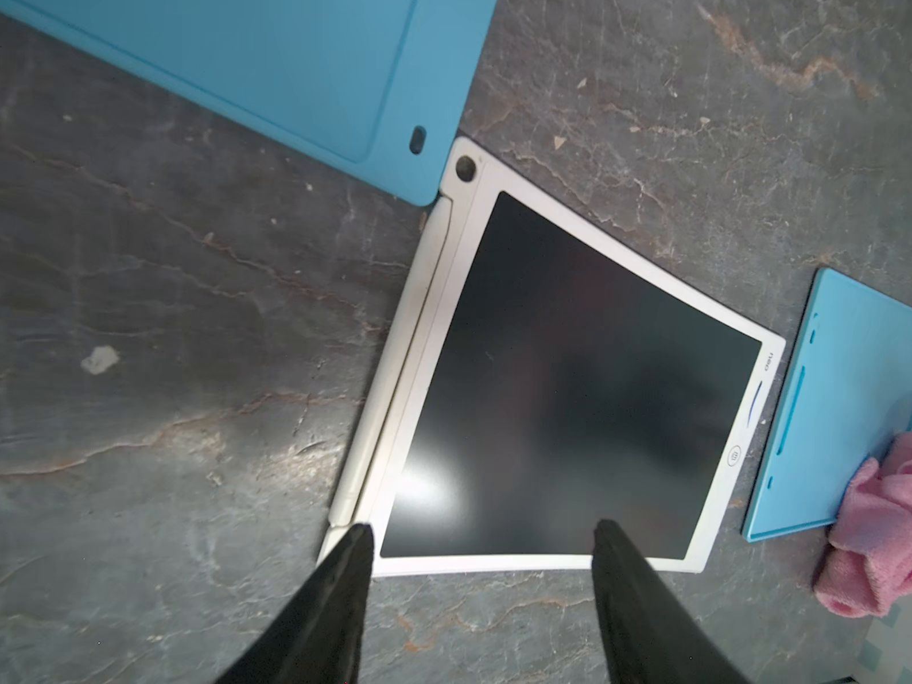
If the tablet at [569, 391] stays put, does the pink cloth at [895, 553] need a nudge closer to the camera or farther from the camera to meet it?
Closer
Which side of the image would the pink cloth at [895, 553] move toward on its way to the tablet, the left or the right?
Left
quick one: in the image, would the tablet go down or up to get to the pink cloth at [895, 553]?
Down
